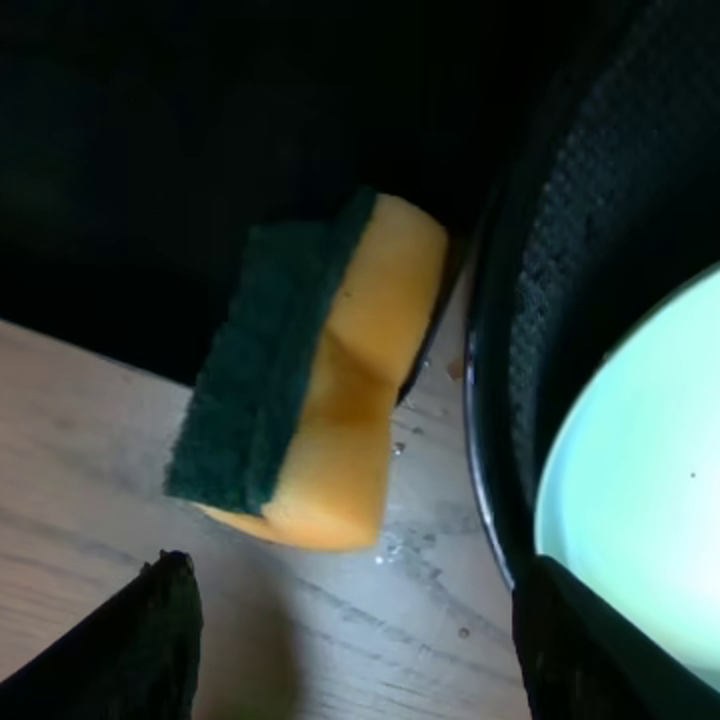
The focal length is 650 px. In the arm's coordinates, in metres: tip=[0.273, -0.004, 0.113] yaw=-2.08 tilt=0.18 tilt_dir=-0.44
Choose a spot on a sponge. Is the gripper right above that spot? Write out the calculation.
Sponge: at (283, 449)
Spot straight below the gripper: (356, 442)
Error right in the image: about -0.016 m
Error up in the image: about 0.000 m
Image right, in the arm's axes = (cos(yaw), sin(yaw)) = (cos(-2.08), sin(-2.08)) = (-0.487, -0.873)
Image up, in the arm's axes = (-sin(yaw), cos(yaw)) = (0.873, -0.487)
Move = error right * image right + error up * image up = -0.016 * (-0.487, -0.873) + 0.000 * (0.873, -0.487) = (0.008, 0.014) m
Goal = tip + move = (0.273, -0.004) + (0.008, 0.014) = (0.281, 0.010) m
Length of the move = sqrt(0.008^2 + 0.014^2) = 0.016 m
Lined up (within 0.02 m)? 0.016 < 0.02, so yes
